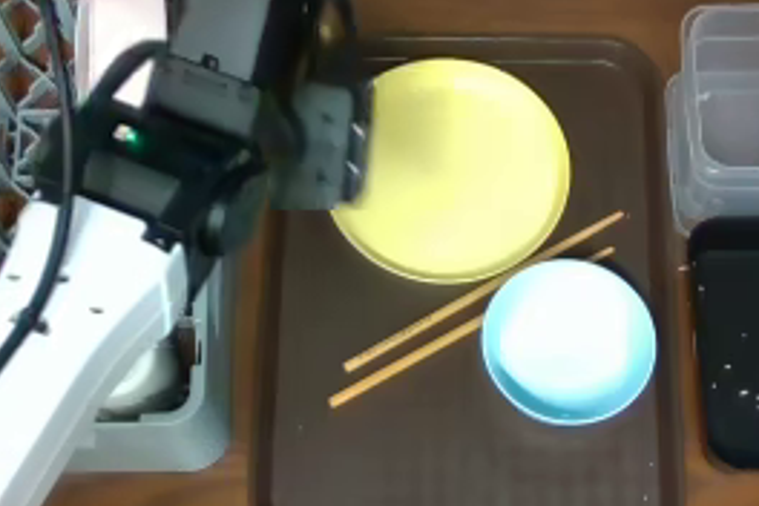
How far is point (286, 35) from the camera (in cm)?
58.1
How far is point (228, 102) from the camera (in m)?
0.568
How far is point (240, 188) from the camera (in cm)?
53.5
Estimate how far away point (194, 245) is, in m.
0.527
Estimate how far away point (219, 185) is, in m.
0.530
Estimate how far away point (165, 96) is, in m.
0.574
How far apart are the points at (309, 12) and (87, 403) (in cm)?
20.6
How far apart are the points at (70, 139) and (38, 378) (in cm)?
11.0
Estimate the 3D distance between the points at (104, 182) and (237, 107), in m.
0.079
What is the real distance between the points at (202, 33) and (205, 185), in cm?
8.2
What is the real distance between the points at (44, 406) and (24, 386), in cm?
1.0
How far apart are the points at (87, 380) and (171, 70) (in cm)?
15.6
